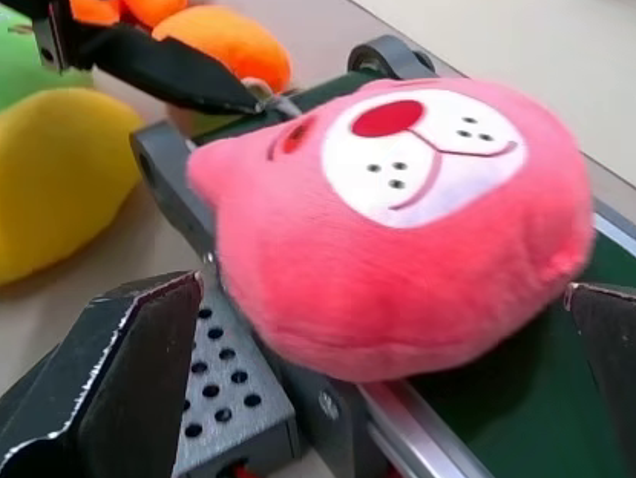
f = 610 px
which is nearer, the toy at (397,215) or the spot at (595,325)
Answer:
Going with the spot at (595,325).
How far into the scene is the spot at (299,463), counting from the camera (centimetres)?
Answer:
It's roughly 20.9 cm from the lens.
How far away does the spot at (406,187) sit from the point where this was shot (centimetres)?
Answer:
About 13.4 cm from the camera.
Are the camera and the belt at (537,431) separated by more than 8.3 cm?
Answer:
Yes
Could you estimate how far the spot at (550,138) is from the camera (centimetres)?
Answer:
It's roughly 14.5 cm from the lens.
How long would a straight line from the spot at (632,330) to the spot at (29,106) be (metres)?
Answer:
I get 0.263 m.
